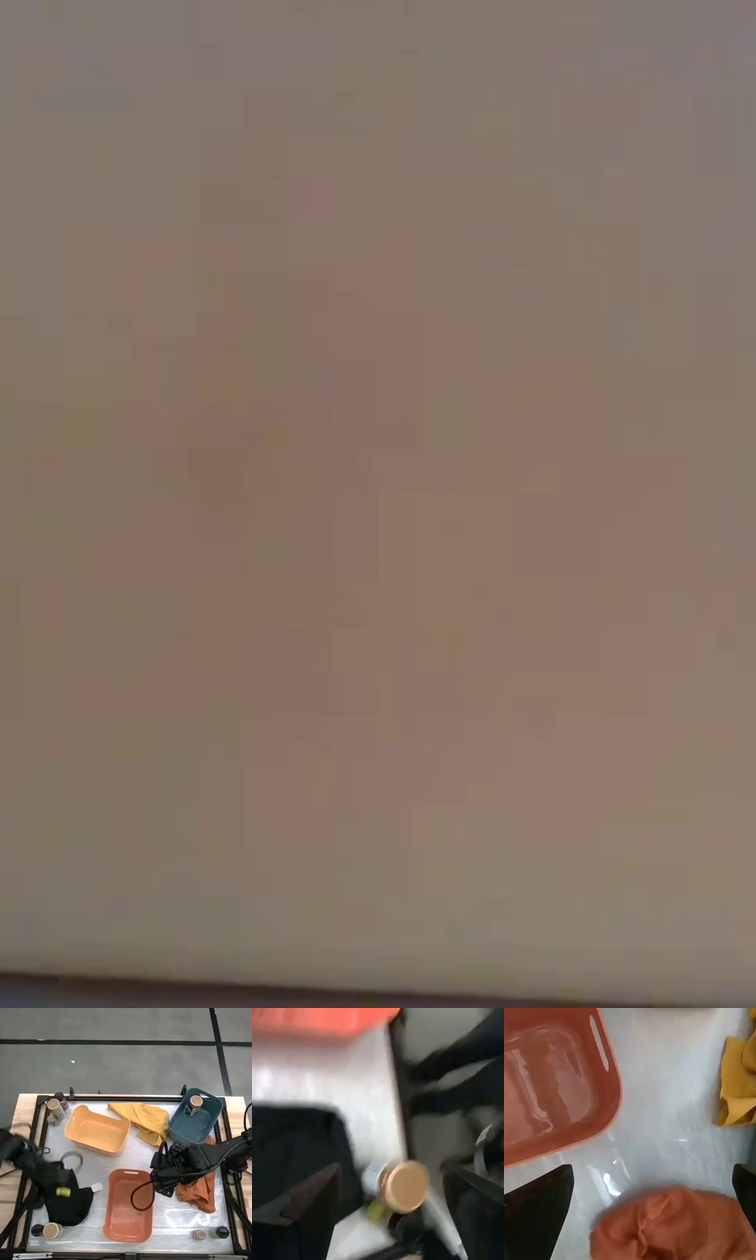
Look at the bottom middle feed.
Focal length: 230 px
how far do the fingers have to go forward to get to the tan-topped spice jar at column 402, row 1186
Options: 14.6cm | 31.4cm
14.6cm
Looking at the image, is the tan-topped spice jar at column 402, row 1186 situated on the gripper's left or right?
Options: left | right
right
